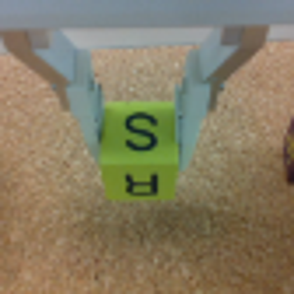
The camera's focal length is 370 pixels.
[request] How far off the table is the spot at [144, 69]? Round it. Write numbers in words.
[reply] Zero inches.
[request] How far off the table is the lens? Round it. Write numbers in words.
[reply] Eight inches.
